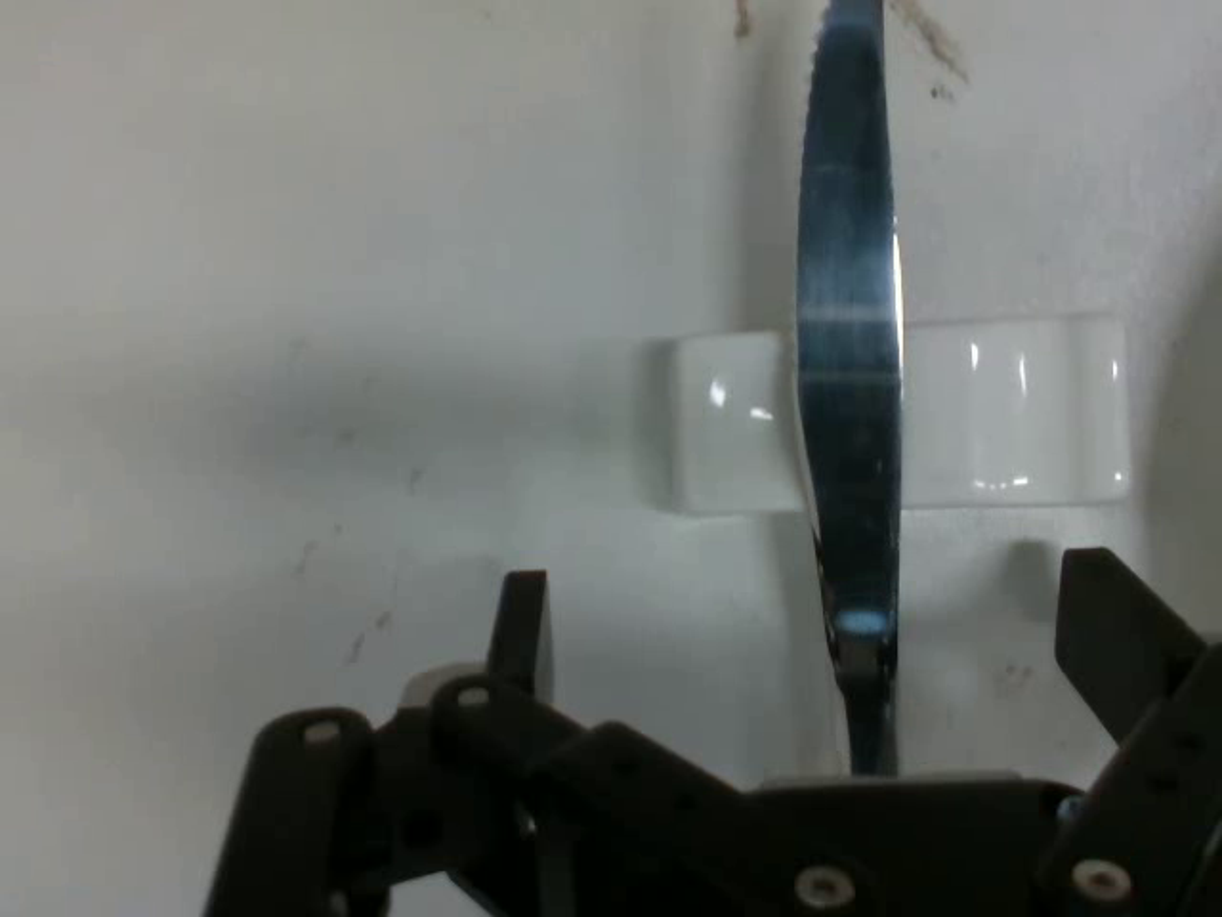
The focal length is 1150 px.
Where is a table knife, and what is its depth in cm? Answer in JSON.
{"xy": [850, 381], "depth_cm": 18.8}
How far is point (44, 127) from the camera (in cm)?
22.4
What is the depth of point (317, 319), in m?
0.22
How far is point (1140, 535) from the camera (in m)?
0.20
